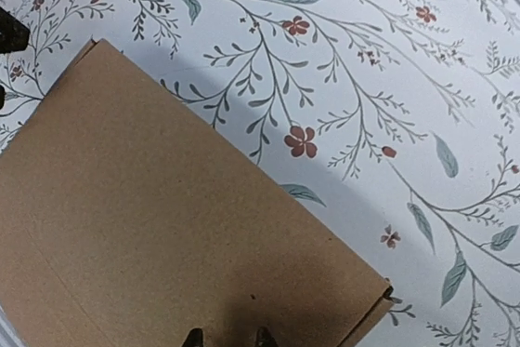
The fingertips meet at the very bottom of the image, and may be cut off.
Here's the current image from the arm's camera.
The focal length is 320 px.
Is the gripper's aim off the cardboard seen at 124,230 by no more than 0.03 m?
no
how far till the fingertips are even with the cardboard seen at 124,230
about 0.037 m
